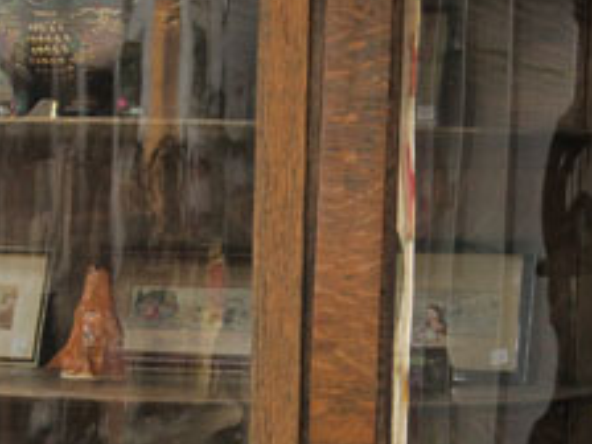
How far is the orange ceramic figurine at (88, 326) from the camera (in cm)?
292.2
